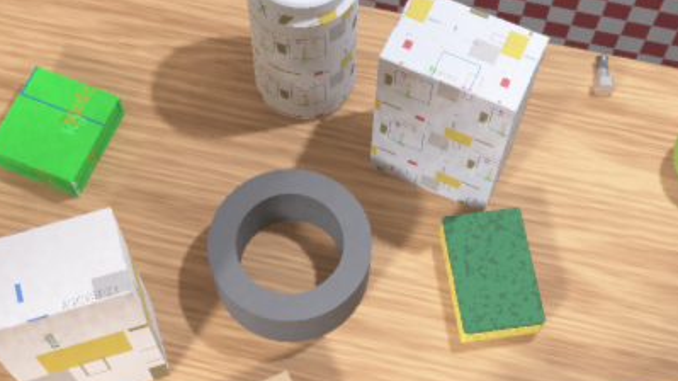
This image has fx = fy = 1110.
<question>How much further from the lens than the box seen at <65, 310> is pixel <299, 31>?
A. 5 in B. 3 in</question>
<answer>A. 5 in</answer>
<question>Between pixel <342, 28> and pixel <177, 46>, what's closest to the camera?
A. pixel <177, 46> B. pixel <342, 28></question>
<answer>B. pixel <342, 28></answer>
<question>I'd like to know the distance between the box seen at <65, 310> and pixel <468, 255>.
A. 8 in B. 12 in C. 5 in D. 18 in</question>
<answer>B. 12 in</answer>
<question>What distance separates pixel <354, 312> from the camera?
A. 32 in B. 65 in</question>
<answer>A. 32 in</answer>
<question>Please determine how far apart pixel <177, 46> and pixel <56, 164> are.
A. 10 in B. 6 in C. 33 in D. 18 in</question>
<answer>B. 6 in</answer>
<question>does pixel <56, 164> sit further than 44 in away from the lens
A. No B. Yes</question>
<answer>A. No</answer>
